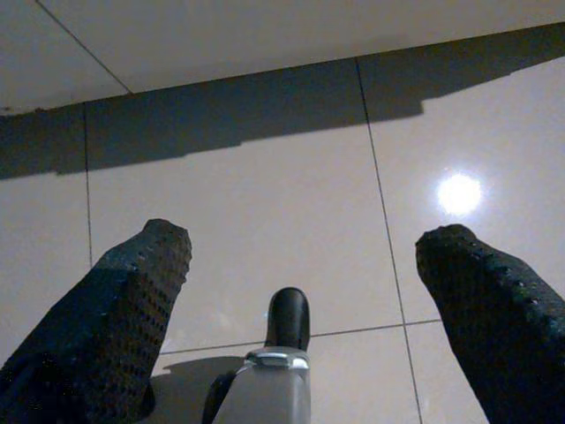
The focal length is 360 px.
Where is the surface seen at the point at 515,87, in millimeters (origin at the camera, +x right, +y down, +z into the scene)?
(451, -231, 681)

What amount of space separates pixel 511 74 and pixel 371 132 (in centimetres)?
29.7

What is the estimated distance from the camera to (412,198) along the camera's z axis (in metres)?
0.667

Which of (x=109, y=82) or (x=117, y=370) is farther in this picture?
(x=109, y=82)

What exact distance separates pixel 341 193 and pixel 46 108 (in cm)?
57.7

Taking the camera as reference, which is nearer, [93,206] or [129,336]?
[129,336]

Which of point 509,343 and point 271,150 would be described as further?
point 271,150

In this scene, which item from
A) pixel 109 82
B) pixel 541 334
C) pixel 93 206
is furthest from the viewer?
pixel 93 206

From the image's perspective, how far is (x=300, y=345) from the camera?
60.8 cm

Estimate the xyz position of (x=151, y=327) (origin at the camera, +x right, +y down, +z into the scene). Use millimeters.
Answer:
(-29, 27, 78)

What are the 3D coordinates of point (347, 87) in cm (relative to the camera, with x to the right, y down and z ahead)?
(13.1, -24.1, 71.3)

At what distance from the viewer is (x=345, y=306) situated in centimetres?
63.9

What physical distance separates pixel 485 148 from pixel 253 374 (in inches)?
24.55

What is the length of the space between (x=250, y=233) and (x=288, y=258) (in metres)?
0.086

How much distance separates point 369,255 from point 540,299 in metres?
0.606

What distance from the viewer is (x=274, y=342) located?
0.619 m

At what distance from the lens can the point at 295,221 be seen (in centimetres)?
67.4

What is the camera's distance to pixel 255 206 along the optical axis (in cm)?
68.4

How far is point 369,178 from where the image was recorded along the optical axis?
2.230 feet

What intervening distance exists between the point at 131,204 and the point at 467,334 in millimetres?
711

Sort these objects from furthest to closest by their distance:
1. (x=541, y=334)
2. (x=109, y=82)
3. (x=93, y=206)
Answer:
1. (x=93, y=206)
2. (x=109, y=82)
3. (x=541, y=334)

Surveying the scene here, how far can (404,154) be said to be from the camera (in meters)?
0.682

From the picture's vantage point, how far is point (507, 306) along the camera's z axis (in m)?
0.066
